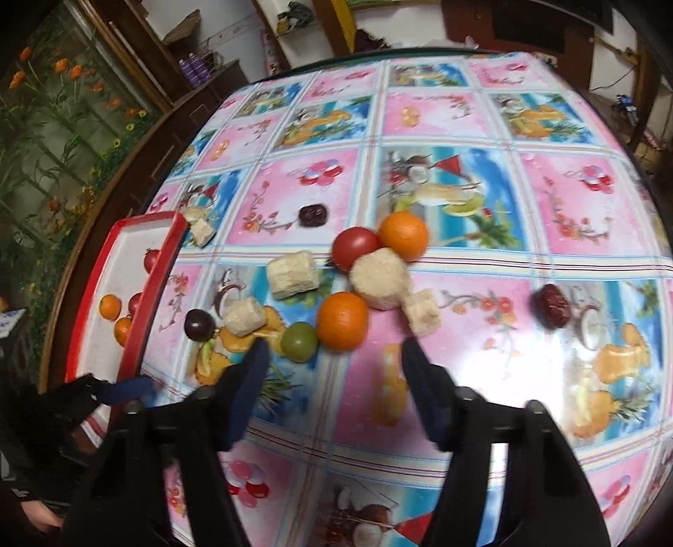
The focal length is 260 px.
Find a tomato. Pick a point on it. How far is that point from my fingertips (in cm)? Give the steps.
Where the fingertips would meet: pixel (335, 348), depth ≈ 12.9 cm
Tomato: pixel (354, 247), depth ≈ 16.5 cm
Forward = object depth - fingertip depth = 16.5 - 12.9 = 3.6 cm
Right of the fingertips ≈ 1.2 cm
Down from the fingertips ≈ -5.6 cm
Straight-line distance = sqrt(forward^2 + right^2 + down^2) = sqrt(3.6^2 + 1.2^2 + (-5.6)^2) = 6.8 cm
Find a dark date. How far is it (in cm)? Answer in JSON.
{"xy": [552, 305], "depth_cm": 11.6}
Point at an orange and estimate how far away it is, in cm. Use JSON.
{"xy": [343, 321], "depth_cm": 14.1}
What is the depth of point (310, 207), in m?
0.209
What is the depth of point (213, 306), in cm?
21.6
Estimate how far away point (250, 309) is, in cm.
17.5
